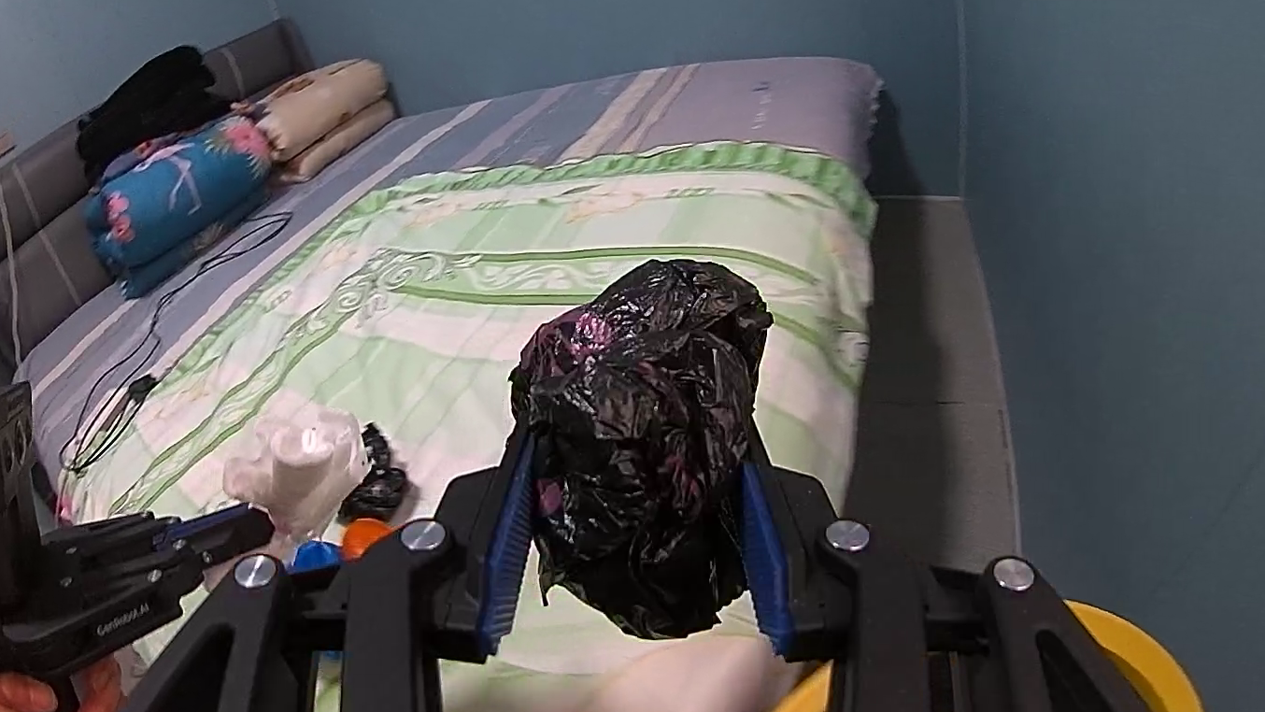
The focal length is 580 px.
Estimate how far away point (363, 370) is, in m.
0.620
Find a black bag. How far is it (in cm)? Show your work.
Location: (634, 391)
Opposite edges: (536, 435), (743, 457)
Span in the image = sqrt((743 - 536)^2 + (457 - 435)^2) = 208 px
True span: about 3.9 cm
Depth = focal length * true span / span in the image = 580 * 3.9 / 208 = 10.9 cm
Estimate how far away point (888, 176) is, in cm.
165.3
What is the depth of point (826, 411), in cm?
46.7
